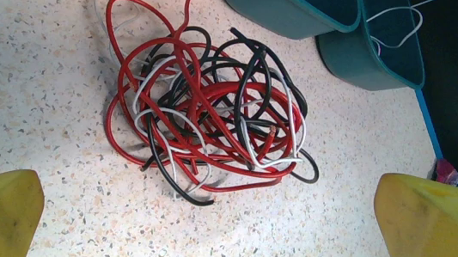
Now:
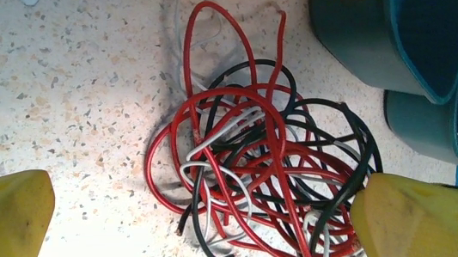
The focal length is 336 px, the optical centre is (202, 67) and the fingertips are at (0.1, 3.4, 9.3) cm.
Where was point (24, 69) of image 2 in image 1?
out of view
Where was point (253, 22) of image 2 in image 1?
[169, 7]
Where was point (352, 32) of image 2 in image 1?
out of view
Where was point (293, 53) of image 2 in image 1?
[215, 26]
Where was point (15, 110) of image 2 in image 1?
out of view
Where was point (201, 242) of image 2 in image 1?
[178, 190]
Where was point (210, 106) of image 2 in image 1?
[147, 72]
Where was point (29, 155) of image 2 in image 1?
[3, 136]
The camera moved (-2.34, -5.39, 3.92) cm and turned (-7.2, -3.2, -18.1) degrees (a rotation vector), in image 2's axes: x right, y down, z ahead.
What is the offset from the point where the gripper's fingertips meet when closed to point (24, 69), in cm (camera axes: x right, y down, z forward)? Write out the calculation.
Same point in image 1: out of view, so can't triangulate
Depth ≈ 13.4 cm
Right of the camera = (x - centre x) × depth / focal length = (24 - 202) × 13.4 / 336 = -7.1 cm
Down from the camera = (y - centre y) × depth / focal length = (69 - 67) × 13.4 / 336 = 0.1 cm
Offset = (right, down, depth) - fingertips = (-7.1, 0.1, 13.4) - (0.1, 3.4, 9.3) = (-7.2, -3.3, 4.1) cm
Between the fingers? no
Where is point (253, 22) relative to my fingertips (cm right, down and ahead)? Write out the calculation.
Same point in image 1: (169, 7)
Lens distortion: small
Without the rotation = (169, 7) rotated by (7.2, 3.2, 18.1) degrees = (214, -42)
Shift in y = -42 - 22 = -64 px
Pixels from centre = -42 - 67 = -109 px
Depth = (focal length × move down - pixels from centre × move ahead) / shift = (336 × (-5.39) - (-109) × 3.92) / (-64) = (-1811.04 - (-427.28)) / (-64) = -1383.76 / (-64) = 21.6 cm
Right of the camera = (x - centre x) × depth / focal length = (253 - 202) × 21.6 / 336 = 3.3 cm
Down from the camera = (y - centre y) × depth / focal length = (22 - 67) × 21.6 / 336 = -2.9 cm
Offset = (right, down, depth) - fingertips = (3.3, -2.9, 21.6) - (0.1, 3.4, 9.3) = (3.2, -6.3, 12.3) cm
Between the fingers? no
